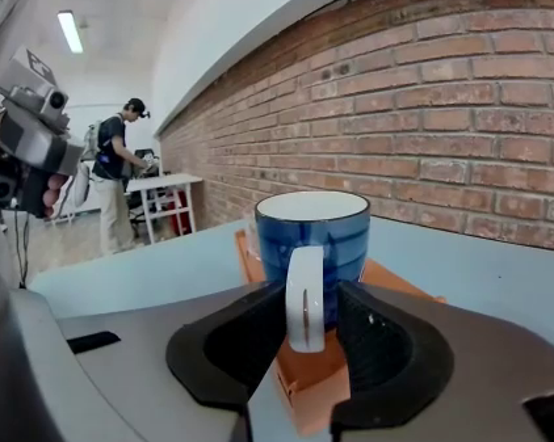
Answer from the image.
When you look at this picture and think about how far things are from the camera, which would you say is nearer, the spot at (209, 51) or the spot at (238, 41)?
The spot at (238, 41), by the look of it.
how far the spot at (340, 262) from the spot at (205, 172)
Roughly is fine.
roughly 166 cm
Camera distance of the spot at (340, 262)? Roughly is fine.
Approximately 11 cm.
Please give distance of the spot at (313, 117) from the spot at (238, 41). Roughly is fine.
About 48 cm, straight-line.
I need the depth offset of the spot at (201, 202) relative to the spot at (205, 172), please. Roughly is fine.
28 cm behind.
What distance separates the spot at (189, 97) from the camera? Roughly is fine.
Close to 138 cm.
